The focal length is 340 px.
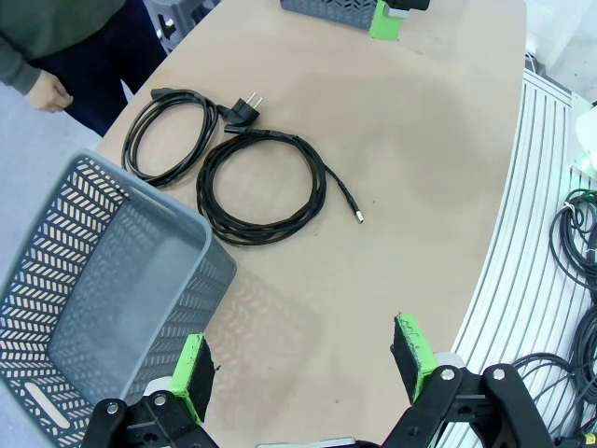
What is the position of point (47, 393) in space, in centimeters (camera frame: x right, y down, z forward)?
(-31.7, 20.8, 30.5)

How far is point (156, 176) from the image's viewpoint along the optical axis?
44.0 cm

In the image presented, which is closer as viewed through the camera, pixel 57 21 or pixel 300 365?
pixel 300 365

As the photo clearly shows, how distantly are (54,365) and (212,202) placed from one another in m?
0.344

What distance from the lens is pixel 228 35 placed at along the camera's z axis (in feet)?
1.739

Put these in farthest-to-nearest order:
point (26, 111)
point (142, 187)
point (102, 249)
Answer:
point (26, 111), point (102, 249), point (142, 187)

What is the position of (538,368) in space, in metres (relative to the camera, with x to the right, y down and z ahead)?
(0.422, 0.244, 0.449)

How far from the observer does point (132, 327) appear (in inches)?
15.35

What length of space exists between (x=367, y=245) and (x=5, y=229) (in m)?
2.055

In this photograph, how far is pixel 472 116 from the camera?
44.2 cm

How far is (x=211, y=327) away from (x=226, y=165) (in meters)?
0.213

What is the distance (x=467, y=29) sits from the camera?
49.8 cm

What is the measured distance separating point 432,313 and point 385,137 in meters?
0.238

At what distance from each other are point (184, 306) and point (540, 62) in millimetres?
2047

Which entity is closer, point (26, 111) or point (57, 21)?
point (57, 21)

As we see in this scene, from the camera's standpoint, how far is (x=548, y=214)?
1.749 ft

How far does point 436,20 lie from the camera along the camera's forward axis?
1.668 feet

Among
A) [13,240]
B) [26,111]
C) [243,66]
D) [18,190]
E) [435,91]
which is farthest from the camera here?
[26,111]

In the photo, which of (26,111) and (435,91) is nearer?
(435,91)

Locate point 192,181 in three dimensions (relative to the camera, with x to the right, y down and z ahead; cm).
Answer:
(-14.4, -6.5, 44.7)

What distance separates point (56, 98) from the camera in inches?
23.55

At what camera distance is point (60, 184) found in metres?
0.326

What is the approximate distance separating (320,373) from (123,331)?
25.7cm
